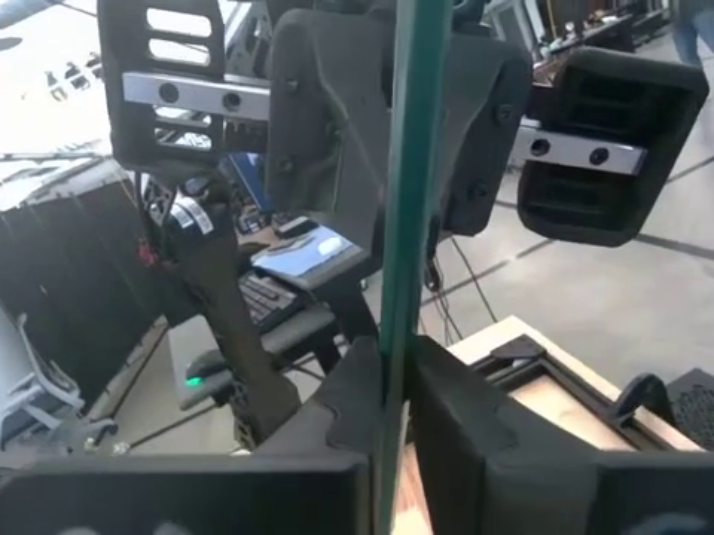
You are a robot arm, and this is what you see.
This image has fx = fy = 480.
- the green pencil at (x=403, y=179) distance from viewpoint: 0.08 meters
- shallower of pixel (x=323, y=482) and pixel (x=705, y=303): pixel (x=323, y=482)
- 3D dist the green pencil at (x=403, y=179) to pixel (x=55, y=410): 3.84 meters
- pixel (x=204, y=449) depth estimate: 2.54 meters
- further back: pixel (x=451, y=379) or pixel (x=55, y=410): pixel (x=55, y=410)
